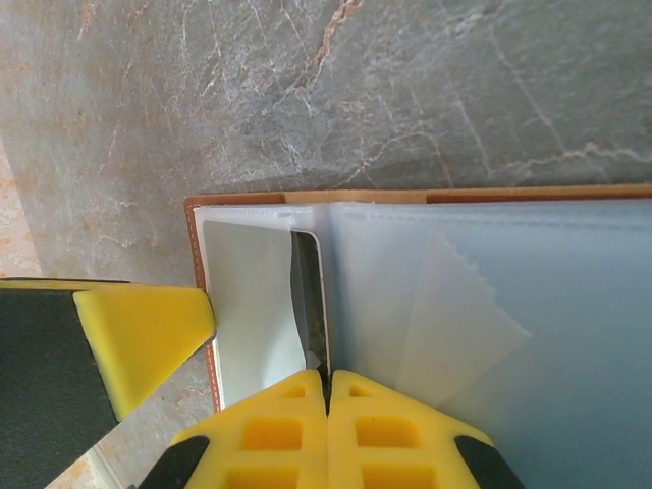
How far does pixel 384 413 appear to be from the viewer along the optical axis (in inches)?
2.79

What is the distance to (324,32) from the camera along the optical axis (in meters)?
0.082

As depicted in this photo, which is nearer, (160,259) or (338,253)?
(338,253)

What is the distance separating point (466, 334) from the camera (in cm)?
7.0

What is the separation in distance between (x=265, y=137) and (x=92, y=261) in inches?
9.17

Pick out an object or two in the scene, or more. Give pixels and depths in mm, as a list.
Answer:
- brown stitched cover (194, 219): 137 mm
- thin dark credit card (310, 295): 94 mm

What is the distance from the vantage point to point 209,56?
4.46 inches

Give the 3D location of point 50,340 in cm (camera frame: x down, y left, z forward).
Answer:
(2.4, 6.8, 9.6)

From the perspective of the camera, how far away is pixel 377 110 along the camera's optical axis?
0.253ft

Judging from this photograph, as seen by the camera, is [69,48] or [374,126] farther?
[69,48]

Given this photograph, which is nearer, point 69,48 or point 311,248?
point 311,248

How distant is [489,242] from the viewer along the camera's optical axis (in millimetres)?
64

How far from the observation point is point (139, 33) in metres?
0.141

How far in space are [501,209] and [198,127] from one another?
10.0 centimetres

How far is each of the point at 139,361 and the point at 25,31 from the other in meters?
0.262

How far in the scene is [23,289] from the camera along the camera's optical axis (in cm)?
9.5

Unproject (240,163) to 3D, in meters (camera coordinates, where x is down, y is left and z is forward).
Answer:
(-0.022, 0.026, 0.115)
